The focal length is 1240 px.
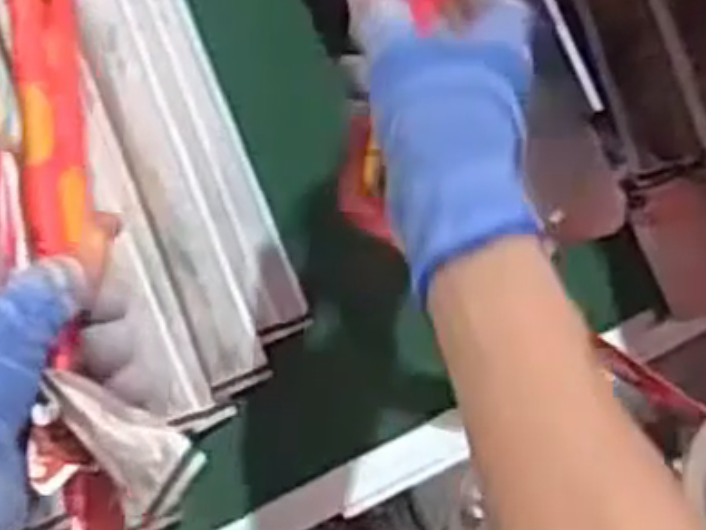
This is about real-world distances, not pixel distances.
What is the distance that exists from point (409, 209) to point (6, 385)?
147mm

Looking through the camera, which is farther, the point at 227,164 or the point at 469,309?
the point at 227,164

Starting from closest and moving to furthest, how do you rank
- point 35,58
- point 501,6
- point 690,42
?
1. point 35,58
2. point 501,6
3. point 690,42

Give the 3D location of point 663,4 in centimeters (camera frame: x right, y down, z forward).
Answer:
(14.7, -12.3, 57.8)

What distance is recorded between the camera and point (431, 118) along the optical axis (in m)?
0.43

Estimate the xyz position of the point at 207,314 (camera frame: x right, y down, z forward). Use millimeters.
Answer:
(-70, 24, 600)

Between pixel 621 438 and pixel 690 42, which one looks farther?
pixel 690 42

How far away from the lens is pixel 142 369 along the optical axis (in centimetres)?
58.5

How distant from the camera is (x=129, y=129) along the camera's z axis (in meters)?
0.59

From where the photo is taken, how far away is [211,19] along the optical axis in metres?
0.61

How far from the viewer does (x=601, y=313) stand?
633mm

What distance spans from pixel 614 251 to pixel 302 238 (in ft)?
0.52

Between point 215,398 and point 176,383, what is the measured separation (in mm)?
23

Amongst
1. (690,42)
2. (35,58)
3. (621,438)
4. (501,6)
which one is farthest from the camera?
(690,42)

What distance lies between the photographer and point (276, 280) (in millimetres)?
608

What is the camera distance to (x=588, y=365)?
397mm

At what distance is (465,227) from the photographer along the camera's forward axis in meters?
0.42

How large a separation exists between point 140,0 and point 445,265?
0.804ft

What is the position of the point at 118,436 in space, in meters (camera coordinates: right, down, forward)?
(-0.076, 0.056, 0.409)

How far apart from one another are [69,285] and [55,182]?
0.04m

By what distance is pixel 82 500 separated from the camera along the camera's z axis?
42.9cm

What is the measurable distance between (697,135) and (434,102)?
212mm

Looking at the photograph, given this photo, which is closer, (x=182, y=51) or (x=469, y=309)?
(x=469, y=309)
